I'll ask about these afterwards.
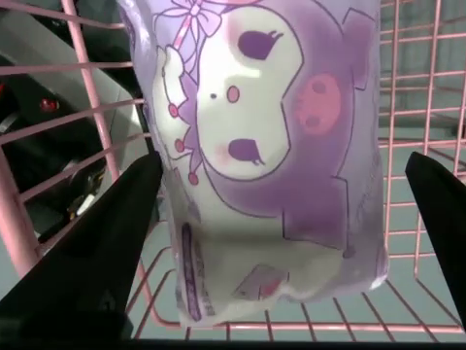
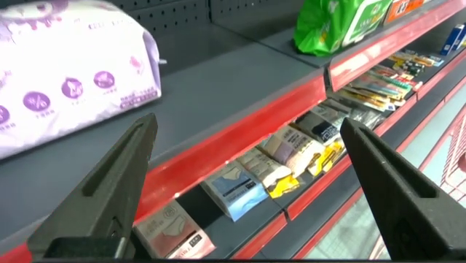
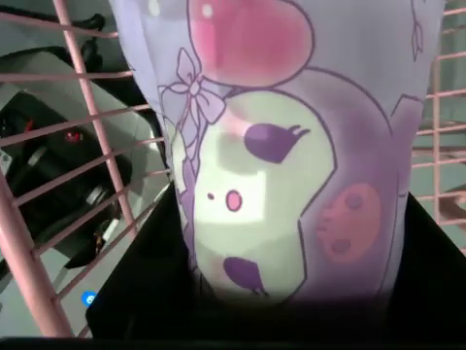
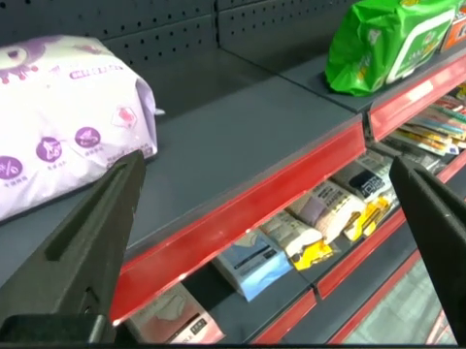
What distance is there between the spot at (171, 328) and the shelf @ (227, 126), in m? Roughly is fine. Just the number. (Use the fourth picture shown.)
0.41
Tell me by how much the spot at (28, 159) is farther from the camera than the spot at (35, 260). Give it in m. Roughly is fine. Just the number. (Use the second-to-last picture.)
0.60
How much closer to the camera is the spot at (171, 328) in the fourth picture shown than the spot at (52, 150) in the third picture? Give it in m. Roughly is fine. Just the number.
0.14
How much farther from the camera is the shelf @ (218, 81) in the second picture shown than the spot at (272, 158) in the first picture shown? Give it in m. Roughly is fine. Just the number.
0.24
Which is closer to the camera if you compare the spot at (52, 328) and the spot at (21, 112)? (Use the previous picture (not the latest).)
spot at (52, 328)
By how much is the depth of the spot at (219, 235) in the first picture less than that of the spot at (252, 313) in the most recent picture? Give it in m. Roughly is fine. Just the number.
0.51
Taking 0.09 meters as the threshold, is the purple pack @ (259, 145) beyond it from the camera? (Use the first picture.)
yes
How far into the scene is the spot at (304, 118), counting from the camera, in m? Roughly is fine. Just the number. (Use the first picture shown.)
0.11
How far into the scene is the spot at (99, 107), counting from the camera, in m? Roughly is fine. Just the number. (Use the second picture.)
0.27
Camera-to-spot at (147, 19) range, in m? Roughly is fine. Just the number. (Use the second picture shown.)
0.47
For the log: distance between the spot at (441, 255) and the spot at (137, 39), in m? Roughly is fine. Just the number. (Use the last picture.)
0.51
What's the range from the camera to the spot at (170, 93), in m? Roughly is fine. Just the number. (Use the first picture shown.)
0.11
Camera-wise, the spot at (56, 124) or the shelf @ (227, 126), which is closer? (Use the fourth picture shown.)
spot at (56, 124)
